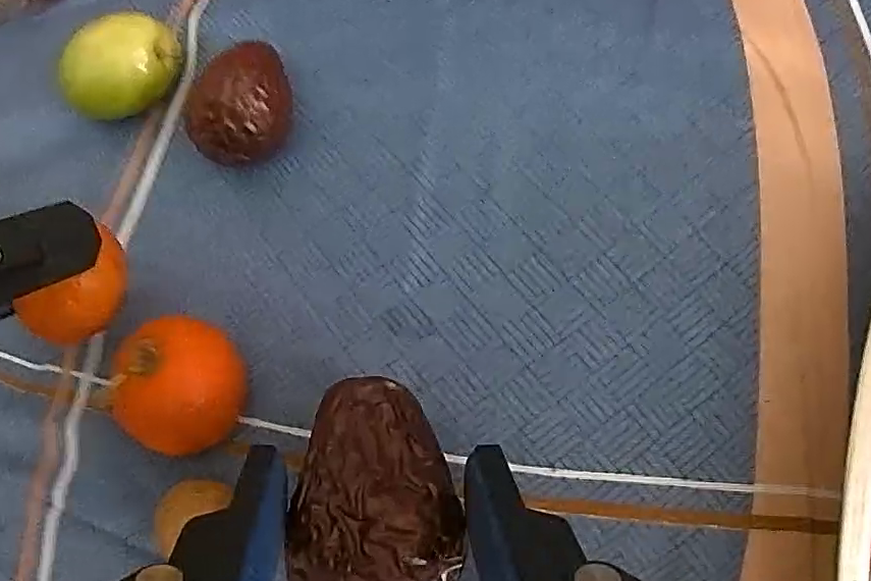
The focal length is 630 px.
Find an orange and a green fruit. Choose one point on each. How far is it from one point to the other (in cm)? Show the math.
Orange: at (176, 373), depth ~ 14.1 cm
Green fruit: at (119, 64), depth ~ 19.1 cm
Offset in the image plane ~ 10.6 cm
Depth offset = 19.1 - 14.1 = 5.0 cm
Distance = sqrt(offset in the image plane**2 + depth offset**2) = sqrt(10.6**2 + 5.0**2) = 11.7 cm
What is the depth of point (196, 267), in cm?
18.0
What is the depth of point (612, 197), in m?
0.15
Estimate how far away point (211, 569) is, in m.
0.08
